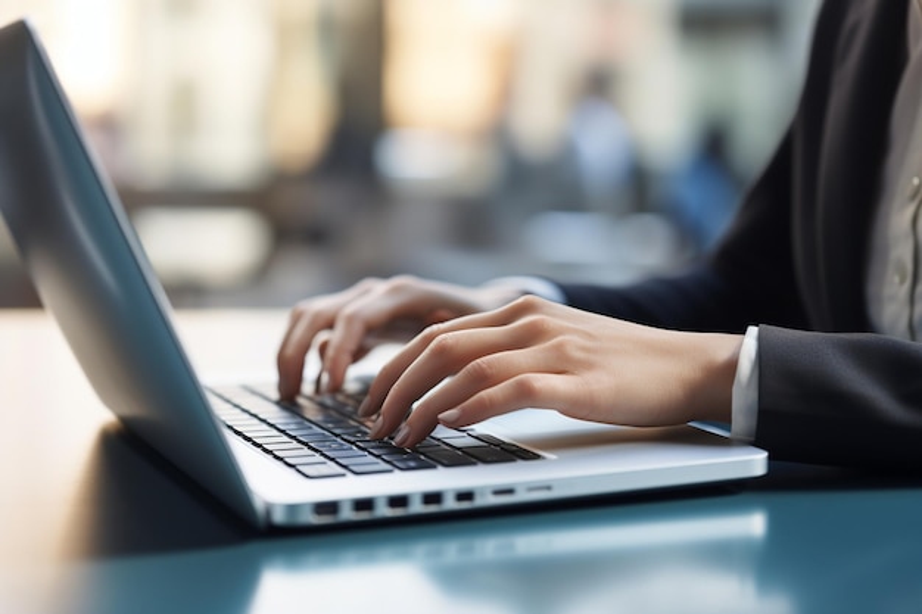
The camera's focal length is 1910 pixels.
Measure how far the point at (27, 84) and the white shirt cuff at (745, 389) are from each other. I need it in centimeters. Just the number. 38.0
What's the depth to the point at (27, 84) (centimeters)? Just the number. 83.2
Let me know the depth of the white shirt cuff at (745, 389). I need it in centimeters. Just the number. 95.5
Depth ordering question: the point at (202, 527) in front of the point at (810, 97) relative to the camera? Yes
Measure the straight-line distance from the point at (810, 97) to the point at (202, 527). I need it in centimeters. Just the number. 73.1
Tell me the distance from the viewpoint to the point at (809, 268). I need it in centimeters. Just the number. 140.3
